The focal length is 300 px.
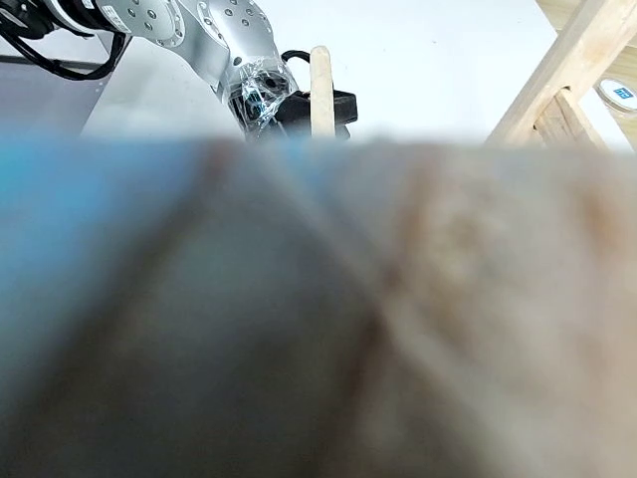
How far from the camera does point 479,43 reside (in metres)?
0.487

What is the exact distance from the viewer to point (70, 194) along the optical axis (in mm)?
102

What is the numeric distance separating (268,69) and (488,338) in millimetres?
245

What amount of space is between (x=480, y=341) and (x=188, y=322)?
2.52 inches

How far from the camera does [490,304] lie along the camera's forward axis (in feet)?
0.245

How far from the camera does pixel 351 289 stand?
0.074 m

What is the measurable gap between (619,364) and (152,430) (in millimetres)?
97

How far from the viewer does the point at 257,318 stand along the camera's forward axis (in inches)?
2.62

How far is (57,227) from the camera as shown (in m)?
0.091

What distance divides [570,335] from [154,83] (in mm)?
463

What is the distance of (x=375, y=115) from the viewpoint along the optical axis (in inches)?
14.97

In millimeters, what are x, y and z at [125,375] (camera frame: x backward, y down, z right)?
(-57, 24, -38)

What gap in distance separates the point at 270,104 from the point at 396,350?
0.222 metres

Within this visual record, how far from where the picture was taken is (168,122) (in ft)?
1.132

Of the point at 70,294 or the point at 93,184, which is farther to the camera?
the point at 93,184

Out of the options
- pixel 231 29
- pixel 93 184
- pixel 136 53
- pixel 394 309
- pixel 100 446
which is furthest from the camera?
pixel 136 53

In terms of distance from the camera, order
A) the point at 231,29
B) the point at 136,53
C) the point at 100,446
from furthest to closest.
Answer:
the point at 136,53 → the point at 231,29 → the point at 100,446

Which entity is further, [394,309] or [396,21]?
[396,21]

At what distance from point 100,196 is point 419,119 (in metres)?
0.372

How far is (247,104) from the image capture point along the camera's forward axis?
23.7 centimetres

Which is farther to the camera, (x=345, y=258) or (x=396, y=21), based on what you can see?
(x=396, y=21)

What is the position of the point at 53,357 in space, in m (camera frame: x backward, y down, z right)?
(-0.062, 0.022, -0.056)

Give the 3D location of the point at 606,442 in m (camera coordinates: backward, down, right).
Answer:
(-0.054, 0.035, 0.052)
